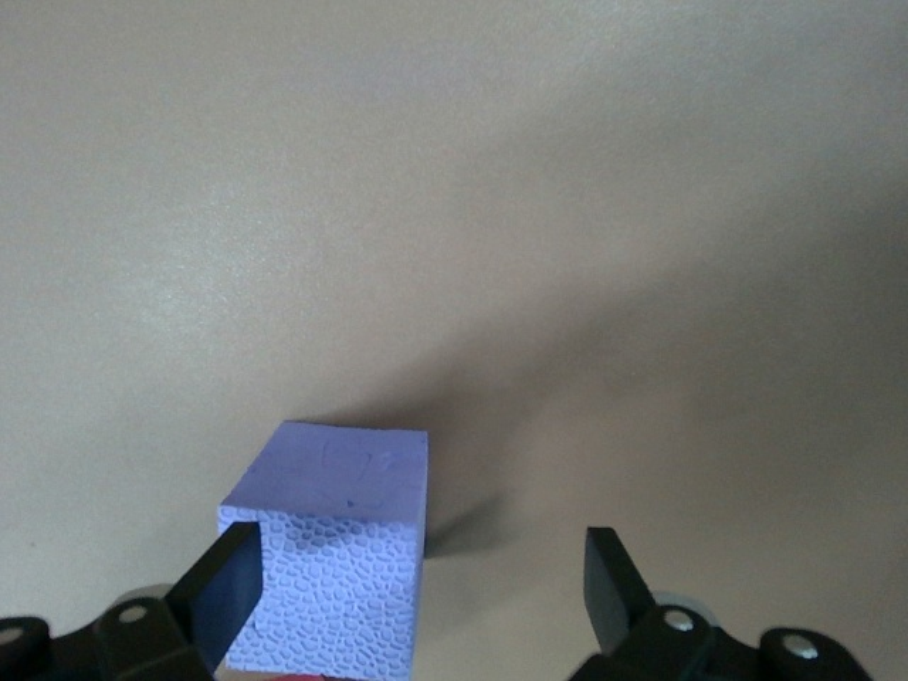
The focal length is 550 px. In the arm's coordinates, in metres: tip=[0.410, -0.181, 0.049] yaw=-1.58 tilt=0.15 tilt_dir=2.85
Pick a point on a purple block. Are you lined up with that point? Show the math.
Purple block: at (329, 546)
Spot straight below the gripper: (424, 554)
Error right in the picture ≈ -0.027 m
Error up in the picture ≈ 0.004 m
Picture right, in the arm's axes = (cos(yaw), sin(yaw)) = (cos(-1.58), sin(-1.58)) = (-0.009, -1.000)
Picture up, in the arm's axes = (-sin(yaw), cos(yaw)) = (1.000, -0.009)
Move = error right × picture right + error up × picture up = -0.027 × (-0.009, -1.000) + 0.004 × (1.000, -0.009) = (0.004, 0.027) m
Goal = tip + move = (0.410, -0.181) + (0.004, 0.027) = (0.414, -0.154) m
Distance to move = √(0.004² + 0.027²) = 0.027 m
Lined up (within 0.02 m)? 0.027 ≥ 0.02, so no
